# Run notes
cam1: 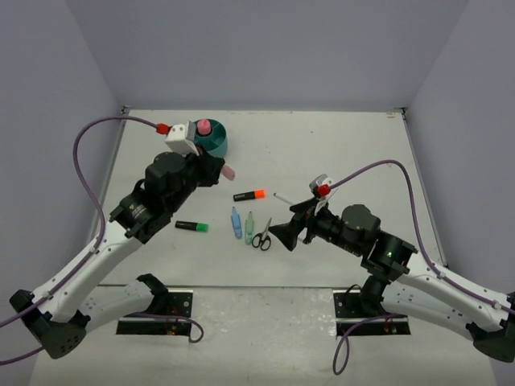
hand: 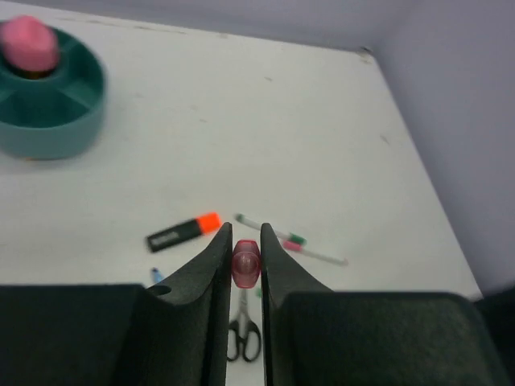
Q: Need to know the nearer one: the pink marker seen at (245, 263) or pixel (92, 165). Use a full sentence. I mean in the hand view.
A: Between the pink marker seen at (245, 263) and pixel (92, 165), the one more in the foreground is the pink marker seen at (245, 263).
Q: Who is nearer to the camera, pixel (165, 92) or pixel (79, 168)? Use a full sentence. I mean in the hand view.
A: Of pixel (165, 92) and pixel (79, 168), the shallower in depth is pixel (79, 168).
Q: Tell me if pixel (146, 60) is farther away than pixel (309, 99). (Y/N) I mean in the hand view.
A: N.
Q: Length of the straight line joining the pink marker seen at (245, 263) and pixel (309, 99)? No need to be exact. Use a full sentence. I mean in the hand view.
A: A string stretched from the pink marker seen at (245, 263) to pixel (309, 99) would measure 61 cm.
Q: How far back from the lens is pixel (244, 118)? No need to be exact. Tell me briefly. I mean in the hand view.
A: Measured from the camera, pixel (244, 118) is 58 cm away.
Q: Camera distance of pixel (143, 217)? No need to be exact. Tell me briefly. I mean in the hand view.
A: Measured from the camera, pixel (143, 217) is 43 cm away.
